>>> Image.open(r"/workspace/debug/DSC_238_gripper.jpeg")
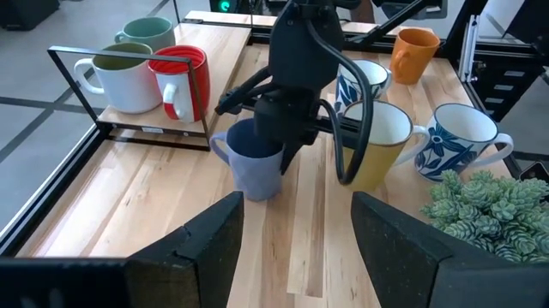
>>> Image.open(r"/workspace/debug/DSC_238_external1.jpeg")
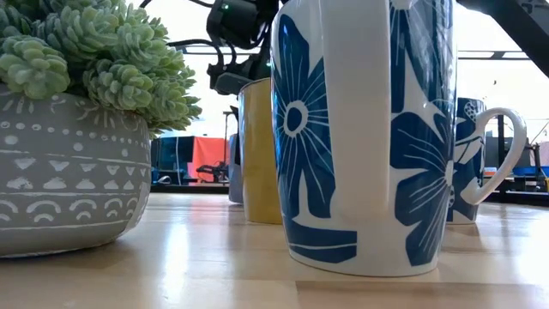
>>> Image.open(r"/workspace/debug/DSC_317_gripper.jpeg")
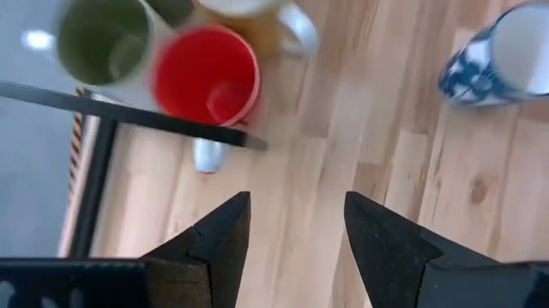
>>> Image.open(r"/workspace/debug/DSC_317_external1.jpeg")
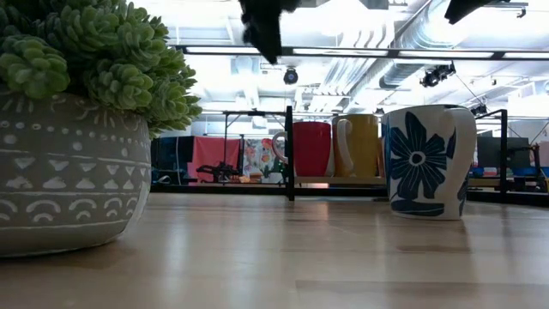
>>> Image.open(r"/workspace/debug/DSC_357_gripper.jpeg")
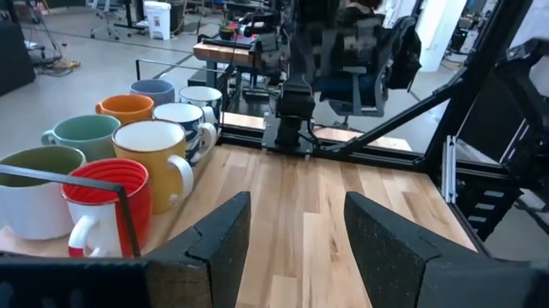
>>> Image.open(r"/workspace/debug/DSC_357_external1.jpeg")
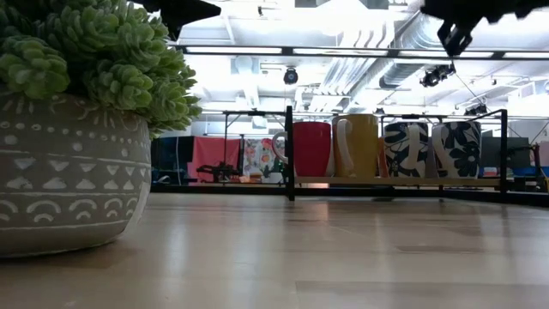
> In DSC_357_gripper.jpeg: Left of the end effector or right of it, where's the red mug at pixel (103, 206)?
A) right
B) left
B)
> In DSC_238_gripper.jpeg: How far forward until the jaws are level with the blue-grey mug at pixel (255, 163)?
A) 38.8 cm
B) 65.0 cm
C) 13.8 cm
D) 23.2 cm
D)
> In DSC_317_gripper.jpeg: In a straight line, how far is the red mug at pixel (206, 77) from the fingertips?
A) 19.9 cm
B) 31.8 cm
A)
